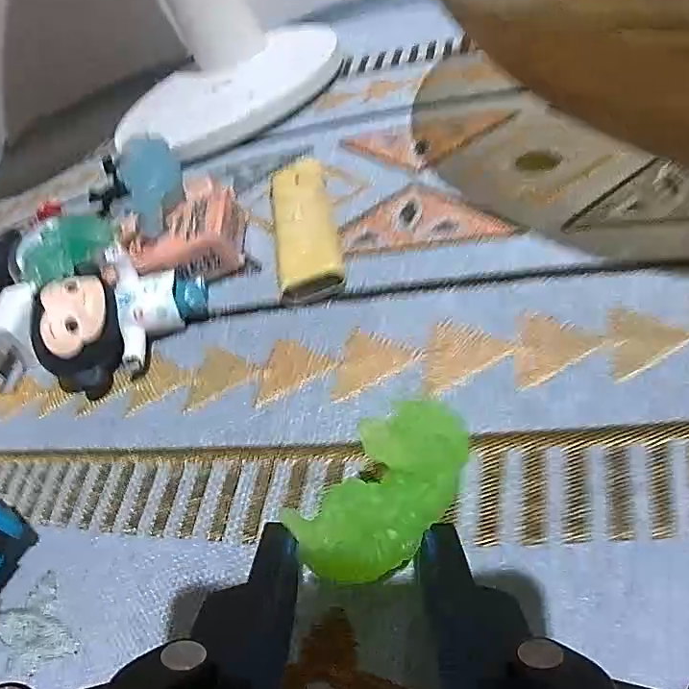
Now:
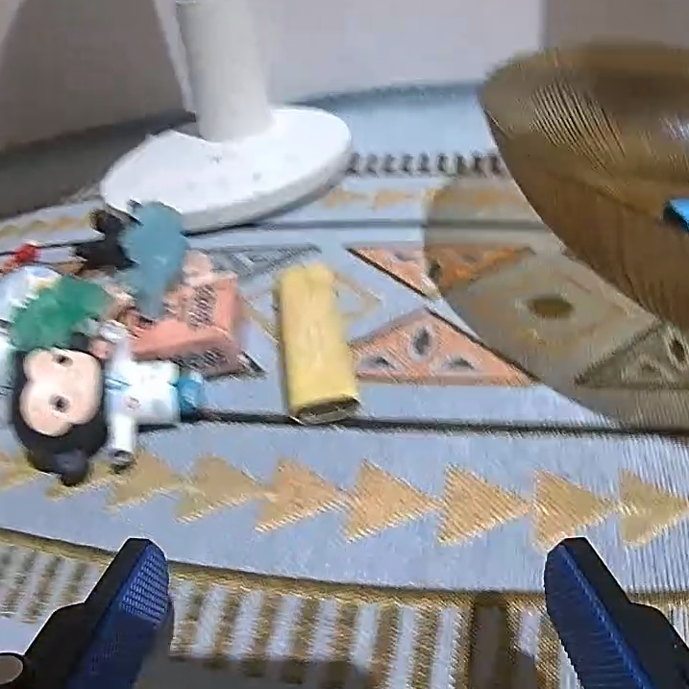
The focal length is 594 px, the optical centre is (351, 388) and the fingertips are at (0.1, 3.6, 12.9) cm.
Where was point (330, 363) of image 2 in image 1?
[316, 245]
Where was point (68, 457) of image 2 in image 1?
[88, 374]
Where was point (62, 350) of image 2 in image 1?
[71, 278]
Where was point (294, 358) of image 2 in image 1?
[284, 248]
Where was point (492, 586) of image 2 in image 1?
[474, 431]
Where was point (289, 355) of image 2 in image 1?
[281, 246]
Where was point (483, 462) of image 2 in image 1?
[469, 313]
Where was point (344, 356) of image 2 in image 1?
[330, 237]
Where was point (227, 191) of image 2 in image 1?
[225, 115]
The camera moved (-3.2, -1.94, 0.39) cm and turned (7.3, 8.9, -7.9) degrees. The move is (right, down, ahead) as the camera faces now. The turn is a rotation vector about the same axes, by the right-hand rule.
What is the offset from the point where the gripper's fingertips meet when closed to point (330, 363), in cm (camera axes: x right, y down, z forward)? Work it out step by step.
In image 1: (316, 245)
Lens distortion: small
Corrected for the turn = (316, 245) rotated by (-7.3, -8.9, 7.9) degrees = (239, 311)
Shift in x = 239 - 330 = -91 px
Pixels from centre = 239 - 351 = -112 px
Depth = (focal length · move right - pixels from centre · move ahead) / shift = (594 · (-3.2) - (-112) · 0.39) / (-91) = (-1900.8 - (-43.68)) / (-91) = -1857.12 / (-91) = 20.4 cm
Right of the camera = (x - centre x) · depth / focal length = (330 - 351) · 20.4 / 594 = -0.7 cm
Down from the camera = (y - centre y) · depth / focal length = (363 - 388) · 20.4 / 594 = -0.9 cm
From the fingertips = (right, down, depth) - fingertips = (-0.7, -0.9, 20.4) - (0.1, 3.6, 12.9) = (-0.8, -4.5, 7.5) cm
Is that point where the fingertips would close? no
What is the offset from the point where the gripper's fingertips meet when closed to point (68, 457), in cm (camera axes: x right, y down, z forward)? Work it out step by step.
In image 1: (88, 374)
Lens distortion: significant, but it mostly cancels in the depth
Corrected for the turn = (88, 374) rotated by (-7.3, -8.9, 7.9) degrees = (-32, 406)
Shift in x = -32 - 68 = -100 px
Pixels from centre = -32 - 351 = -383 px
Depth = (focal length · move right - pixels from centre · move ahead) / shift = (594 · (-3.2) - (-383) · 0.39) / (-100) = (-1900.8 - (-149.37)) / (-100) = -1751.43 / (-100) = 17.5 cm
Right of the camera ≈ -9.1 cm
Down from the camera ≈ 2.2 cm
From the fingertips = (right, down, depth) - fingertips = (-9.1, 2.2, 17.5) - (0.1, 3.6, 12.9) = (-9.2, -1.4, 4.6) cm
Is that point where the fingertips would close? no
